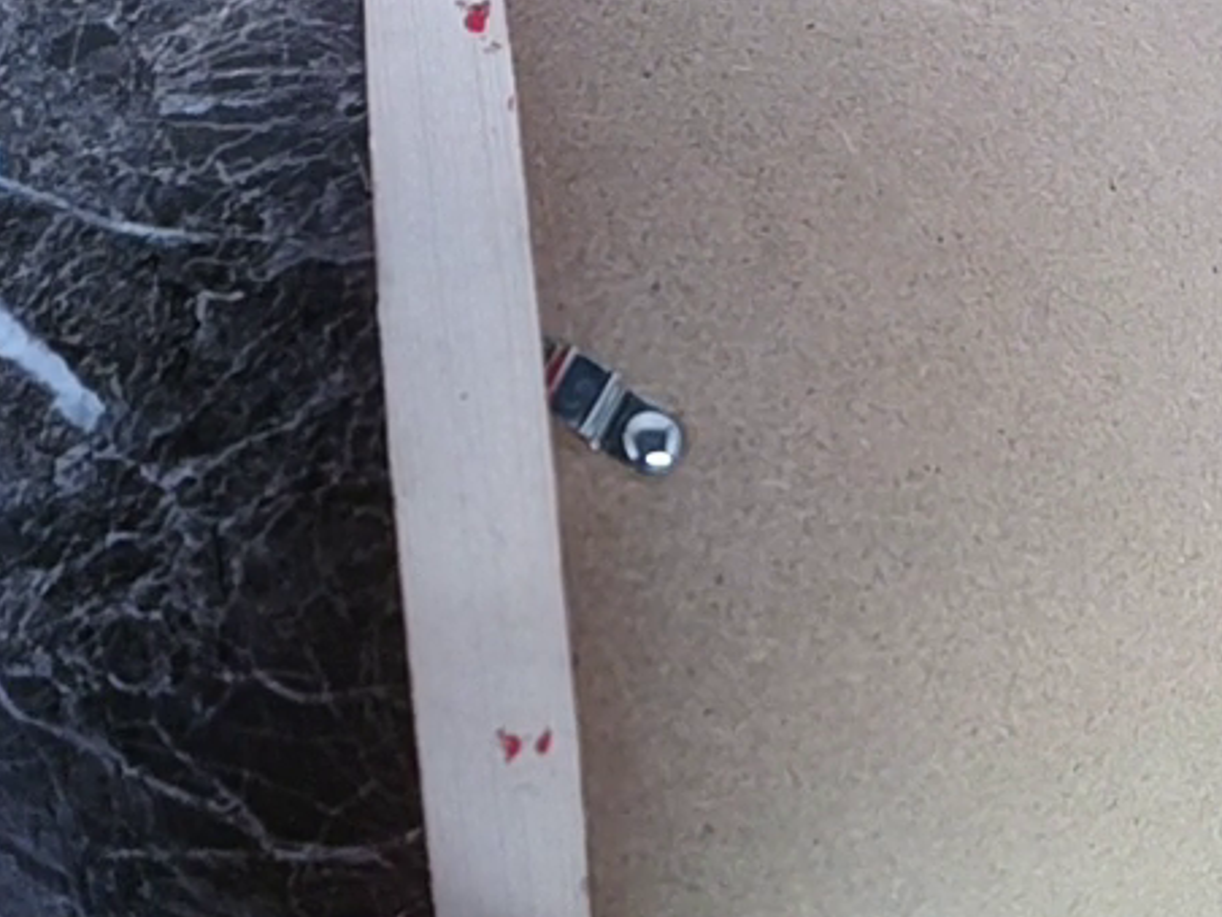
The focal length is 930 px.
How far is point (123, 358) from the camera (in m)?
0.103
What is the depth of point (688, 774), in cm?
10.3
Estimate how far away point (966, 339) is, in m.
0.107
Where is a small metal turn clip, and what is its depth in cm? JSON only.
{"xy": [620, 423], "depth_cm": 10.4}
